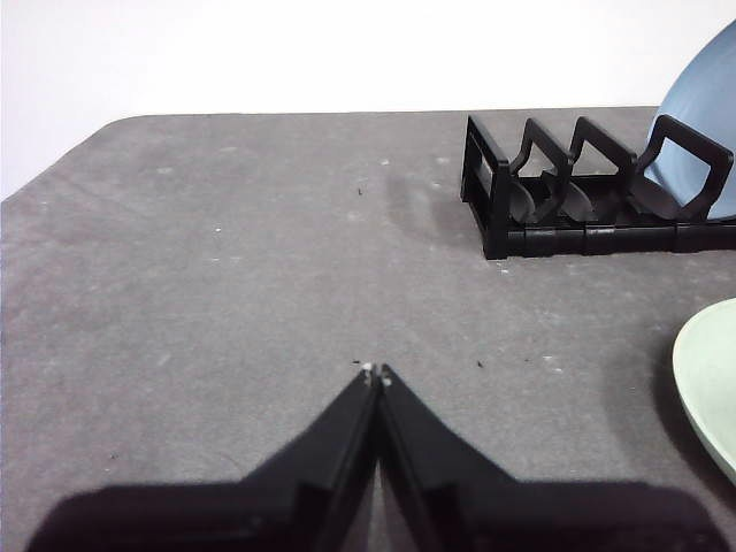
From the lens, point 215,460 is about 0.251m away.
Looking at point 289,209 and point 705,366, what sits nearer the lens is point 705,366.
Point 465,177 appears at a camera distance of 0.490m.
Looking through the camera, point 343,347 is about 0.318m away.
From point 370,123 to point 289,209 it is 0.275m.
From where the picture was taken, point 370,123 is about 0.704m away.
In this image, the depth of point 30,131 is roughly 0.746m.
